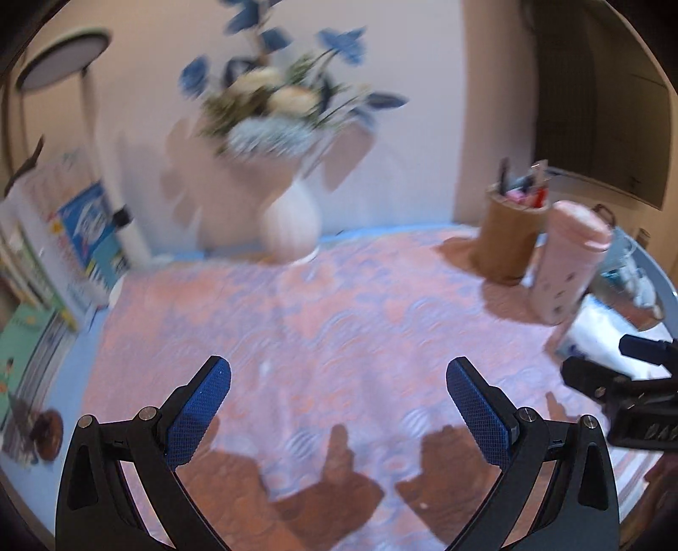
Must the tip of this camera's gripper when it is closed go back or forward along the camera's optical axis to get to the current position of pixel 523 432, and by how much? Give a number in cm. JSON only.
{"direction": "back", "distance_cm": 7.7}

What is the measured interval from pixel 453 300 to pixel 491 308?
0.171 ft

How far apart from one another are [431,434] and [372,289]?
0.622 feet

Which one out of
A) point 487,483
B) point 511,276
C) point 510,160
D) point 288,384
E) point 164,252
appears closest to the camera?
point 487,483

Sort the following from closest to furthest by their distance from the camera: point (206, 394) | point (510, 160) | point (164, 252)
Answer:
point (206, 394)
point (510, 160)
point (164, 252)

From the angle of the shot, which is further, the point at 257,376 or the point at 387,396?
the point at 257,376

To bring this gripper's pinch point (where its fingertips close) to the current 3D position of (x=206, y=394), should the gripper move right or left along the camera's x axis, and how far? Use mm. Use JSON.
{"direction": "left", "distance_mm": 48}

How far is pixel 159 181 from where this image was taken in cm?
36.3

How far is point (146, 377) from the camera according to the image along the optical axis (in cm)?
22.7

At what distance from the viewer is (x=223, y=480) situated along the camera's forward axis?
15.5cm

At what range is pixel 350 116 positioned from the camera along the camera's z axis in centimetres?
33.9

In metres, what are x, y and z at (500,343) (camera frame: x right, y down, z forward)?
(0.183, 0.066, 0.240)

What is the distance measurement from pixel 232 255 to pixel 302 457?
354 millimetres

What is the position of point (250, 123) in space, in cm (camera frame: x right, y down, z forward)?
(-9.6, -18.2, 24.3)

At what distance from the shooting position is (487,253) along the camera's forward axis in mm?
307

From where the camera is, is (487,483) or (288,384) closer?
(487,483)

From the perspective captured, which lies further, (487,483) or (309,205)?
(309,205)

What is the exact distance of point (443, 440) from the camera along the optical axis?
0.574 feet

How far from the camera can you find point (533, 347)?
8.91 inches

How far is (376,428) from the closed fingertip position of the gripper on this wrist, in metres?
0.111

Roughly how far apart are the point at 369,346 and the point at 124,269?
51.2 cm

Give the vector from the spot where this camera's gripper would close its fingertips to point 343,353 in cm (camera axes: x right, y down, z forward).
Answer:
(0.9, 3.5, 12.4)

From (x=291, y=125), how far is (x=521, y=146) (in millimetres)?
447

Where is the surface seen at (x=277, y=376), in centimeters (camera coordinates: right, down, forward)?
(-5.6, 9.0, 23.8)

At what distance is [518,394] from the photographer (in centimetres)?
19.1

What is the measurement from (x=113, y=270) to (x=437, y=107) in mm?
665

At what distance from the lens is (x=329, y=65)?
28.0 centimetres
